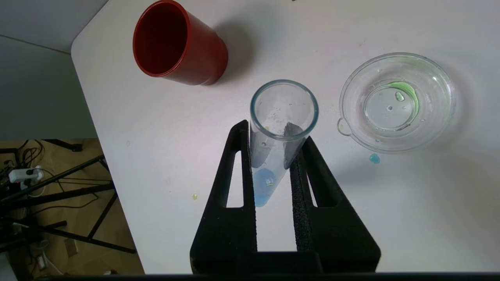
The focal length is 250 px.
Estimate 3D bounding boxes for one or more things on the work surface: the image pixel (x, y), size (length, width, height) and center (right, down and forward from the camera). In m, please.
clear plastic bowl: [399, 102], [0.095, 0.092, 0.034], [0.139, -0.034, 0.241] m

